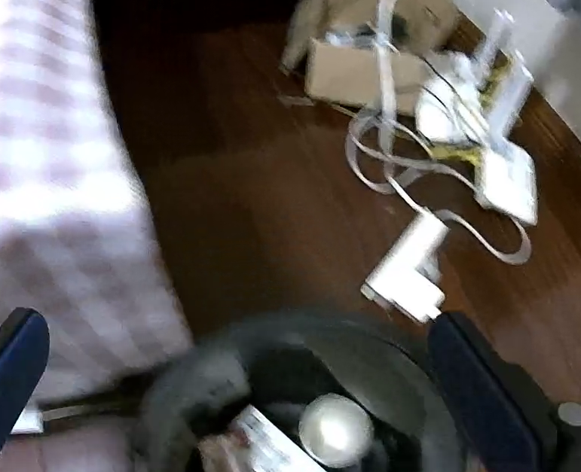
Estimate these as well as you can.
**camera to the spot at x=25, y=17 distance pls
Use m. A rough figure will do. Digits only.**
0.21

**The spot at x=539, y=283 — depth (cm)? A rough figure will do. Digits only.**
64

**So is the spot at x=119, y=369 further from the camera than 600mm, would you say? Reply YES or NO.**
NO

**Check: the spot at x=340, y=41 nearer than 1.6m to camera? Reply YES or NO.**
YES

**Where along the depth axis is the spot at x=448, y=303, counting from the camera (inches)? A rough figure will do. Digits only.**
24

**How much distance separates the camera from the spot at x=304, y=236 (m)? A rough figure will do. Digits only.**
0.66

